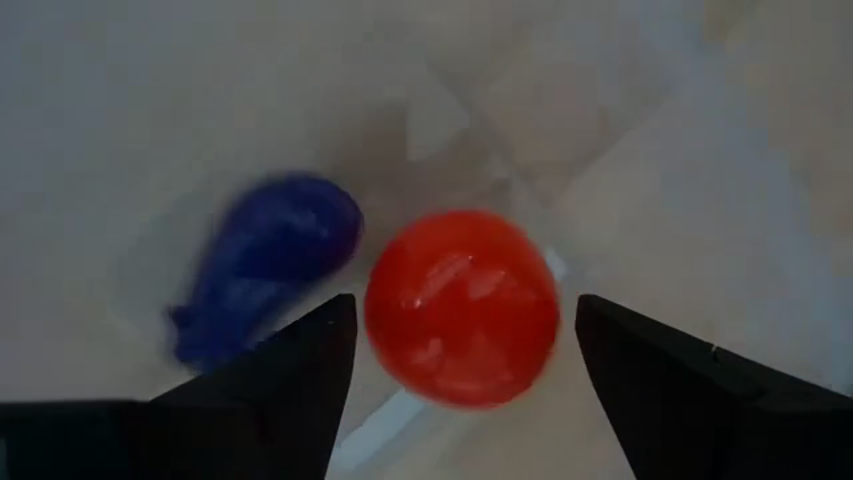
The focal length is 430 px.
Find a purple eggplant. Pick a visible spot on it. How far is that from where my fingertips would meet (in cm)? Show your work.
Where the fingertips would meet: pixel (469, 320), depth ≈ 11.0 cm
Purple eggplant: pixel (268, 272), depth ≈ 11.1 cm
Ahead = object depth - fingertip depth = 11.1 - 11.0 = 0.1 cm
Right of the fingertips ≈ -5.2 cm
Down from the fingertips ≈ -1.2 cm
Straight-line distance = sqrt(ahead^2 + right^2 + down^2) = sqrt(0.1^2 + (-5.2)^2 + (-1.2)^2) = 5.3 cm
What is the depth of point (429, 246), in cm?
10.0
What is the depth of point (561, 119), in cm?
13.9
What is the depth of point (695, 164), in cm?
15.0
